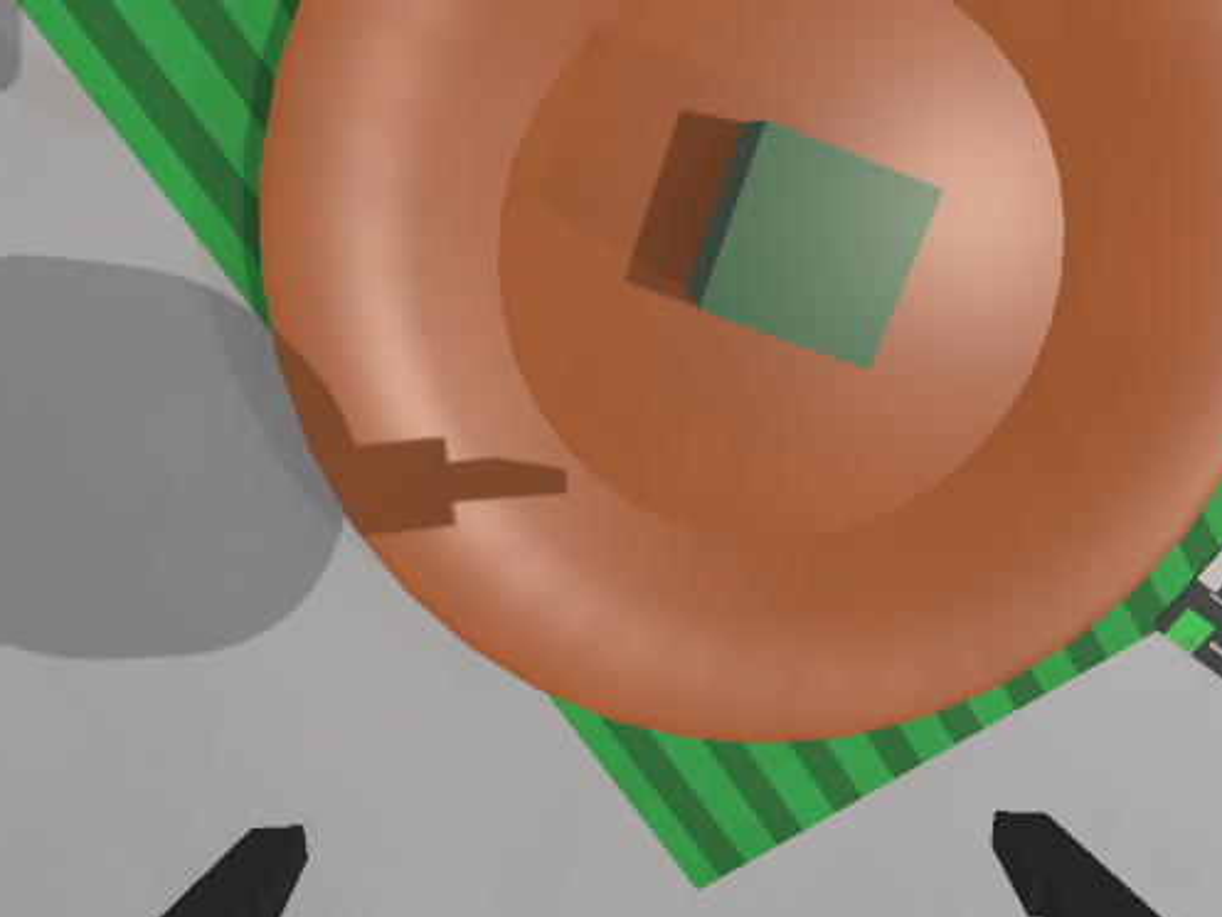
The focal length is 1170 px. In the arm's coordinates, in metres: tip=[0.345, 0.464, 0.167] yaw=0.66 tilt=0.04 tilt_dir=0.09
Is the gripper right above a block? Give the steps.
Block: pixel (809, 242)
Going straight down, the gripper lands at: (620, 481)
Gap right in the picture ~ 0.038 m
Gap up in the picture ~ 0.059 m
Picture right, in the arm's axes = (cos(yaw), sin(yaw)) = (cos(0.66), sin(0.66)) = (0.790, 0.613)
Picture up, in the arm's axes = (-sin(yaw), cos(yaw)) = (-0.613, 0.790)
Move = gap right * picture right + gap up * picture up = 0.038 * (0.790, 0.613) + 0.059 * (-0.613, 0.790) = (-0.006, 0.070) m
Goal = tip + move = (0.345, 0.464) + (-0.006, 0.070) = (0.339, 0.534) m
Distance to move = sqrt((-0.006)**2 + 0.070**2) = 0.070 m
Lined up (within 0.02 m)? 0.070 >= 0.02, so no
